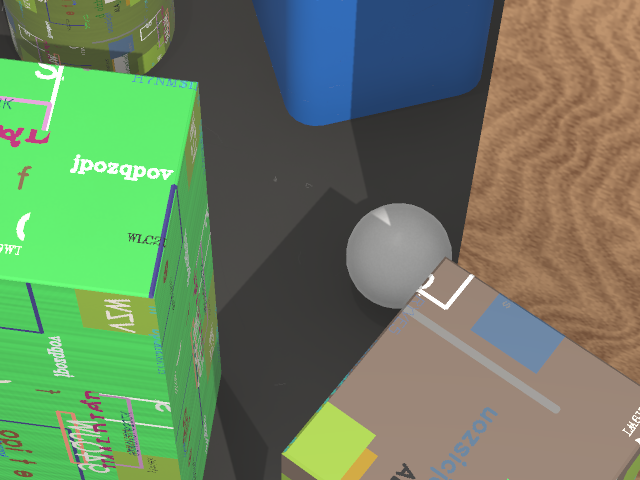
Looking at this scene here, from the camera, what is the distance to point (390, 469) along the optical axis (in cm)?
44.1

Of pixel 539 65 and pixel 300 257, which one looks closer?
pixel 539 65

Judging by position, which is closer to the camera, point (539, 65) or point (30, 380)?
point (539, 65)

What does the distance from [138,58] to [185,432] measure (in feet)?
0.653

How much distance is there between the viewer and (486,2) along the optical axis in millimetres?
676

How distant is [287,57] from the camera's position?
688 millimetres

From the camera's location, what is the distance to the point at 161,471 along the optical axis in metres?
0.568

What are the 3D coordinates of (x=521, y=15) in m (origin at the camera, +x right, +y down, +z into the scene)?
(0.047, -0.053, 0.411)

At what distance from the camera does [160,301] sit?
471mm

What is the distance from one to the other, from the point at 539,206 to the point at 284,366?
0.211m

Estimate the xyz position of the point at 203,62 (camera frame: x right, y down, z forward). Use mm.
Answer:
(-49, -74, 733)

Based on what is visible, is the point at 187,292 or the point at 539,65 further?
the point at 187,292

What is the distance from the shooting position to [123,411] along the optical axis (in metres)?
0.528

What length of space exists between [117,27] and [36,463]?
0.191 meters

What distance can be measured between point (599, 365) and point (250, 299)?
24.5 cm

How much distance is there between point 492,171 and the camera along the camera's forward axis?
0.472 metres

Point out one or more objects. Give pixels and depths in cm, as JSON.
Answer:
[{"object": "ball", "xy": [395, 252], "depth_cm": 64.6}]

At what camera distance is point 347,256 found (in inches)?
26.08
